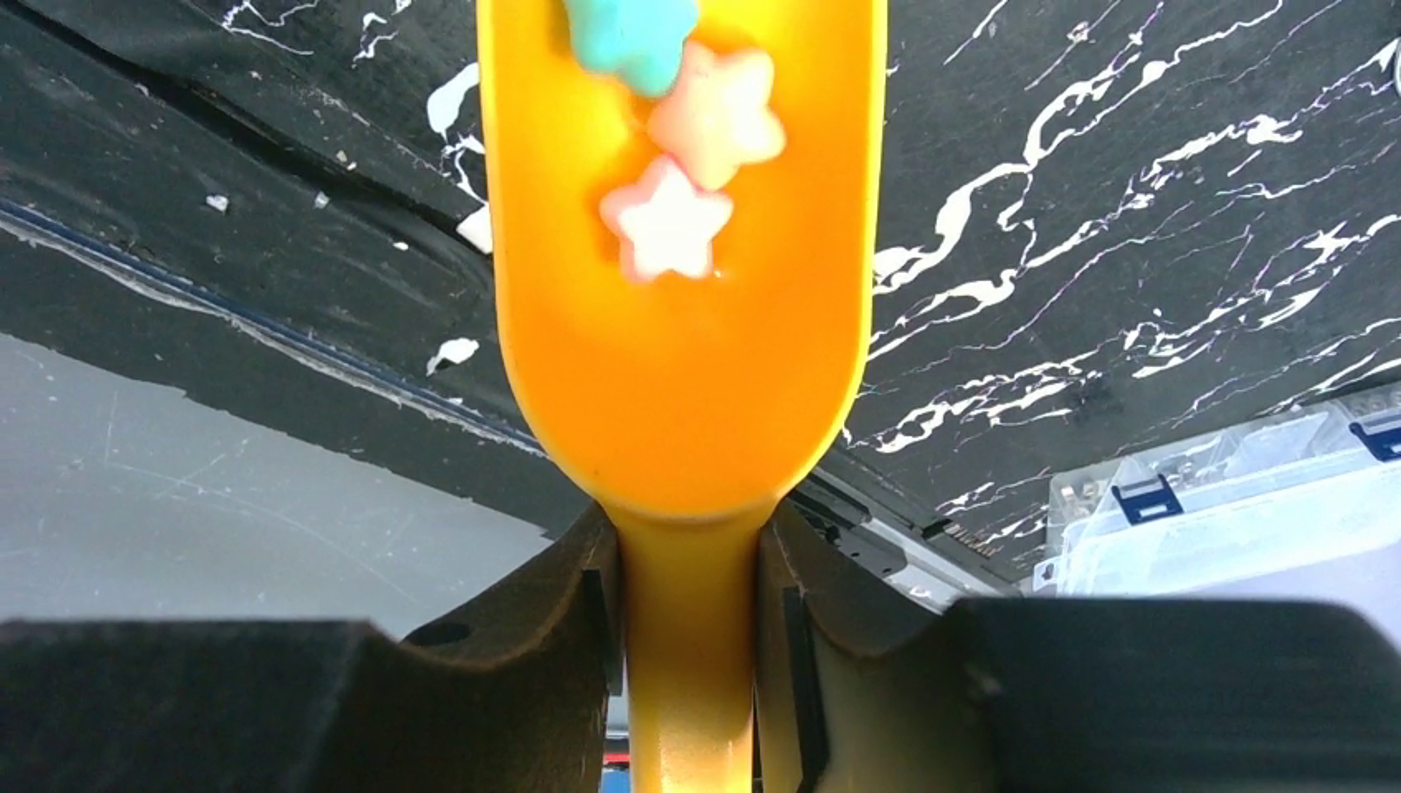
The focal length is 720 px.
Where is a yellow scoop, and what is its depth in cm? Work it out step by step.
Location: (683, 379)
Edges: (516, 396), (853, 396)
Size in the image = 853 − 516 = 337 px
True size ≈ 5.5 cm
Distance from the camera = focal length × true size ÷ size in the image = 720 × 5.5 ÷ 337 = 11.8 cm
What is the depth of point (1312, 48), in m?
0.22
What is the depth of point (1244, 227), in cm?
27.3
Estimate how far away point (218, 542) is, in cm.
36.2
